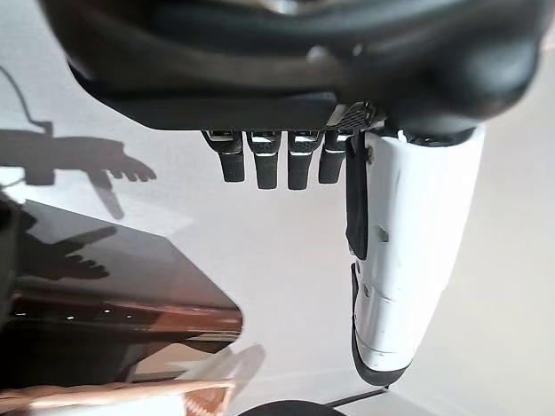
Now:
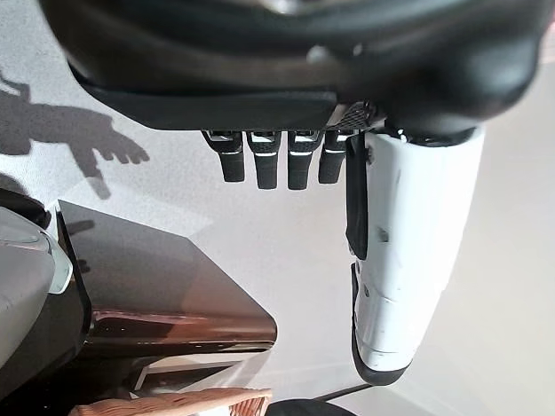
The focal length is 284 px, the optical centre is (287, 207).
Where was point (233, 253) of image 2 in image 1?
[218, 253]
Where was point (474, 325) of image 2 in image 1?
[481, 323]
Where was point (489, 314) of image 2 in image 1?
[496, 311]
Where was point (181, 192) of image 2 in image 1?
[159, 193]
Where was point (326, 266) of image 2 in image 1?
[320, 267]
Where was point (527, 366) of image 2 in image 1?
[540, 365]
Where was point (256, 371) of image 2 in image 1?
[250, 376]
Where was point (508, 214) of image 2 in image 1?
[507, 205]
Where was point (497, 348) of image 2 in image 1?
[507, 347]
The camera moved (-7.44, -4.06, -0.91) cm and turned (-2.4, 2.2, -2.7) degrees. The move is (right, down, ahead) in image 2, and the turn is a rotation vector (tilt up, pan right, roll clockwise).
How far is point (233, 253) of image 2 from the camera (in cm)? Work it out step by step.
Same point in image 1: (218, 253)
Lens distortion: small
Without the rotation = (218, 253) rotated by (2.4, -2.2, 2.7) degrees = (205, 238)
Disparity in x = 205 - 233 = -28 px
Pixels from centre = 205 - 287 = -82 px
Depth = (focal length * move right - pixels from centre * move ahead) / disparity = (284 * (-7.44) - (-82) * (-0.91)) / (-28) = (-2112.96 - 74.62) / (-28) = -2187.58 / (-28) = 78.1 cm
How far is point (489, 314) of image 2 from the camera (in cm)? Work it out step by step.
Same point in image 1: (496, 311)
Lens distortion: small
Without the rotation = (496, 311) rotated by (2.4, -2.2, 2.7) degrees = (472, 304)
Disparity in x = 472 - 489 = -17 px
Pixels from centre = 472 - 287 = 185 px
Depth = (focal length * move right - pixels from centre * move ahead) / disparity = (284 * (-7.44) - 185 * (-0.91)) / (-17) = (-2112.96 - (-168.35)) / (-17) = -1944.61 / (-17) = 114.4 cm
